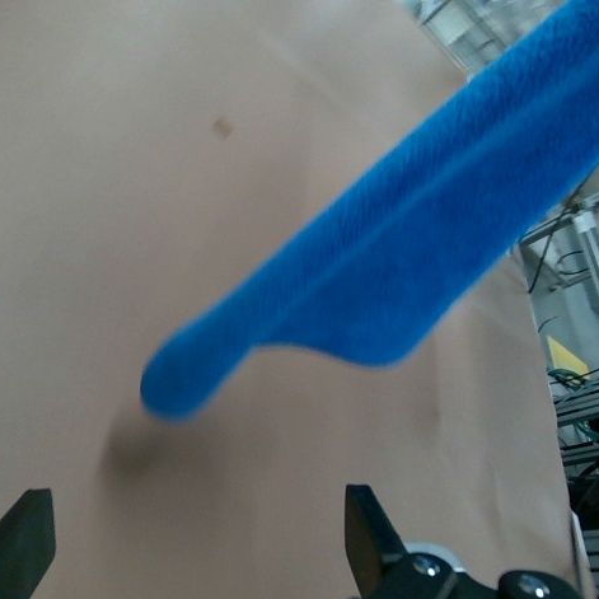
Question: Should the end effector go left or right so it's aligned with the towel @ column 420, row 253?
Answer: right

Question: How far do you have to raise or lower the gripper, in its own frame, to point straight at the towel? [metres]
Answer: 0.084 up

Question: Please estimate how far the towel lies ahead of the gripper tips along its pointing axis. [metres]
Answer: 0.111

